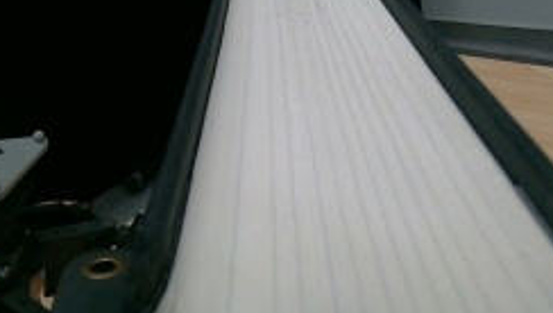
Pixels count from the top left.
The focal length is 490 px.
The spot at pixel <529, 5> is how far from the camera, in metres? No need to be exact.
1.5 meters
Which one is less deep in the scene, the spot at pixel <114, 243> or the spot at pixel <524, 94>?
the spot at pixel <114, 243>
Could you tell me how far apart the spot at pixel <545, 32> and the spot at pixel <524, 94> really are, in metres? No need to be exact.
1.3 meters
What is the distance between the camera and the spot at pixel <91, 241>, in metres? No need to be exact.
0.3 meters
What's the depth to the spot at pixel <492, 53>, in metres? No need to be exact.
1.6 meters
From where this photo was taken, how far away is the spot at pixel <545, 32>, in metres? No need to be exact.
1.5 meters
